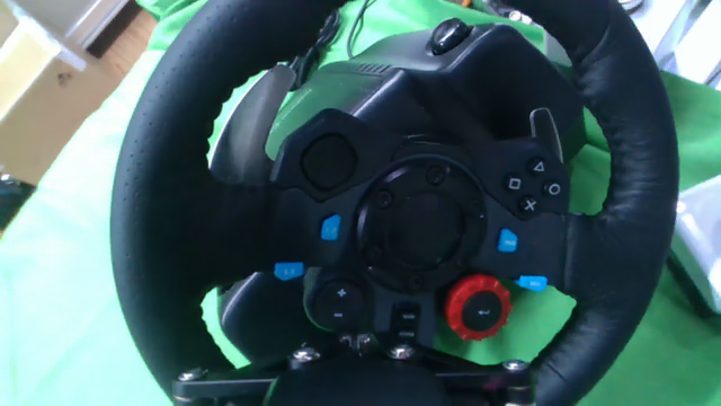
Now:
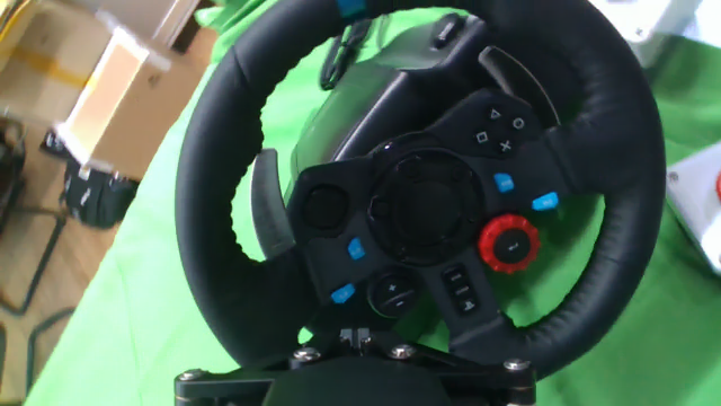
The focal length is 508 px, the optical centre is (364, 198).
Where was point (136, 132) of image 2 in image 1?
[36, 132]
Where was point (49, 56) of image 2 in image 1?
out of view
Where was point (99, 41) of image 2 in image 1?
[6, 28]
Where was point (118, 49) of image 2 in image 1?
[27, 38]
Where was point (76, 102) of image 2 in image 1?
out of view
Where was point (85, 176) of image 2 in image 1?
out of view
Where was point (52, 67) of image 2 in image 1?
out of view
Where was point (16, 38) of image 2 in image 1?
out of view
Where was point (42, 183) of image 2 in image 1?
out of view
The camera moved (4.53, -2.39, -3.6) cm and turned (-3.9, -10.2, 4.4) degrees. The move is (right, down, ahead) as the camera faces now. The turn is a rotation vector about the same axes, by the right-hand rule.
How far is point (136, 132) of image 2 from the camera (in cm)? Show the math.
In image 1: (36, 132)
Lens distortion: small
Corrected for the turn = (36, 132) rotated by (3.9, 10.2, -4.4) degrees = (145, 124)
Shift in x = 145 − 136 = 9 px, too small to triangulate
Depth by eye ≈ 175.9 cm
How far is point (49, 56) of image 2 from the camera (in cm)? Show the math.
In image 1: out of view, so can't triangulate
Depth by eye ≈ 163.2 cm
